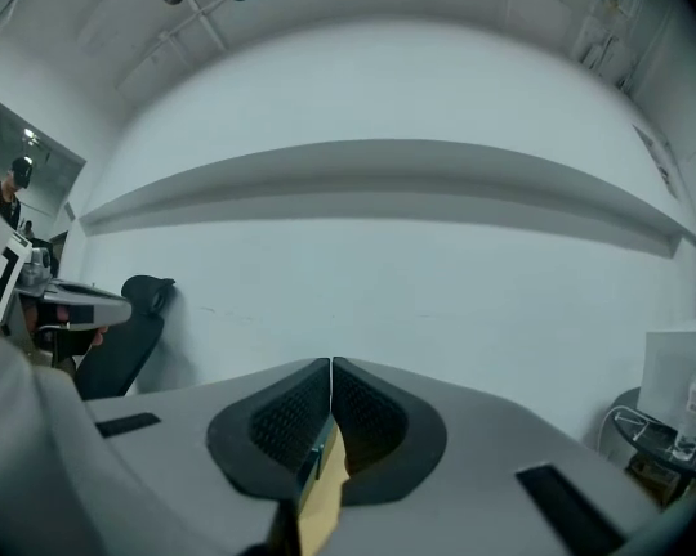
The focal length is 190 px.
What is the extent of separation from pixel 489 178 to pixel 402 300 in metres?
0.498

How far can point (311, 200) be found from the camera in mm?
619

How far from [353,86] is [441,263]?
67.5 cm

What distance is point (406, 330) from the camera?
1.677ft

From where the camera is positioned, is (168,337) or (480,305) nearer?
(480,305)

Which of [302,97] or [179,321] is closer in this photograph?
[302,97]

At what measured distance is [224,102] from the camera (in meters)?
0.616

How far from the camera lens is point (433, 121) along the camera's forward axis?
1.423 ft

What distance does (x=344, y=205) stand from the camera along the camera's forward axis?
59.9cm

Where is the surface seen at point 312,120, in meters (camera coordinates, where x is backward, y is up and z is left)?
(-0.488, 0.492, 0.103)

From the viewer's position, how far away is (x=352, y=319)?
0.535m

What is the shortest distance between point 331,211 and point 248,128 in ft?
1.486

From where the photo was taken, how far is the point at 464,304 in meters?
0.502

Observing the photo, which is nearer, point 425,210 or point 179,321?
point 425,210

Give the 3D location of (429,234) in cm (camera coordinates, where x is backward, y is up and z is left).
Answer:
(-54.8, 12.5, -24.4)

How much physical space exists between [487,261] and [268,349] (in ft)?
2.306

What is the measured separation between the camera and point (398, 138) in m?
0.435

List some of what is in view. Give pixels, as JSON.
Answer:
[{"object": "table", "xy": [322, 507]}]
